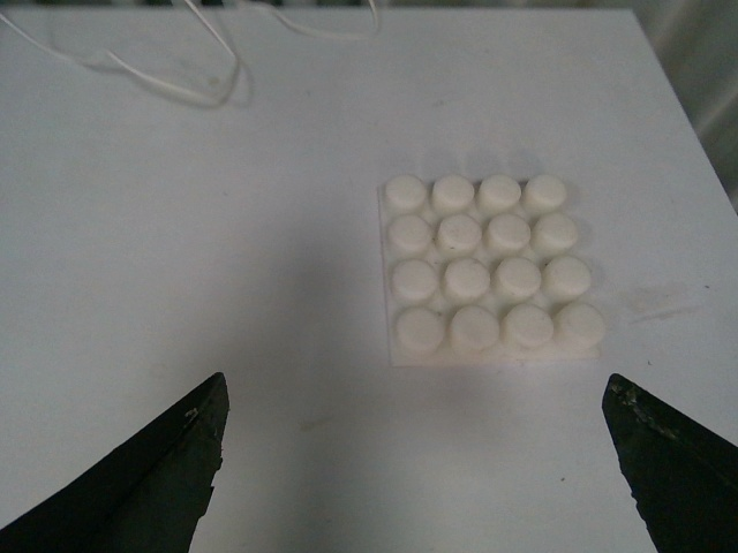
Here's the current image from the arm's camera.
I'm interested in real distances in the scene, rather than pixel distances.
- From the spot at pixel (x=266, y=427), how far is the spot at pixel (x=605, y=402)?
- Close to 19.3 cm.
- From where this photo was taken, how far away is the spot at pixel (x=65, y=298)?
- The spot at pixel (x=65, y=298) sits about 27.4 cm away.
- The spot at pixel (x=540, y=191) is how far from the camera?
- Approximately 30.6 cm.
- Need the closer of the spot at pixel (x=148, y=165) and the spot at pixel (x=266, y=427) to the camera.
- The spot at pixel (x=266, y=427) is the nearer one.
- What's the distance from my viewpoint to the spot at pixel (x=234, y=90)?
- The camera is 36.1 cm from the spot at pixel (x=234, y=90).
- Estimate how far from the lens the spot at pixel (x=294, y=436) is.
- The spot at pixel (x=294, y=436) sits about 24.9 cm away.
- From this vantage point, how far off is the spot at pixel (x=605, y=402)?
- About 10.0 cm from the camera.
